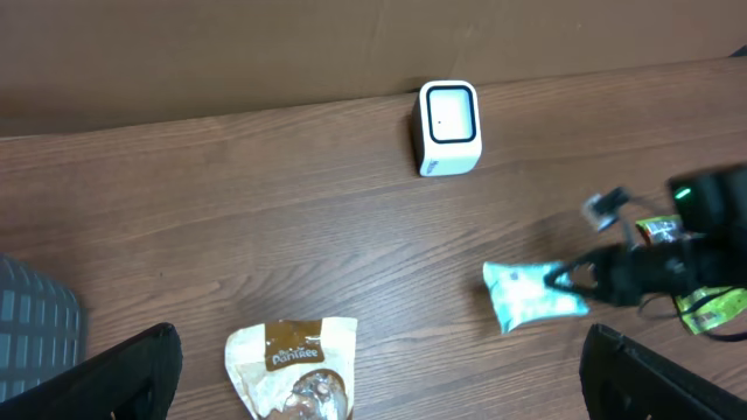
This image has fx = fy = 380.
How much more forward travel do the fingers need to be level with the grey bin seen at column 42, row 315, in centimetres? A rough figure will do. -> about 21 cm
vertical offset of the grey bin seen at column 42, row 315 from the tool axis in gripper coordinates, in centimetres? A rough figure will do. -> 18 cm down
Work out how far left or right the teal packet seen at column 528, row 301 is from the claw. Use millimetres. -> 195 mm to the right
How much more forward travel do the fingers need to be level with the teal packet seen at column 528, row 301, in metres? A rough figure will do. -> about 0.32 m
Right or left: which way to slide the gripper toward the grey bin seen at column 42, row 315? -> left
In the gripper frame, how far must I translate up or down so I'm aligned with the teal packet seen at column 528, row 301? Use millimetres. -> 247 mm down
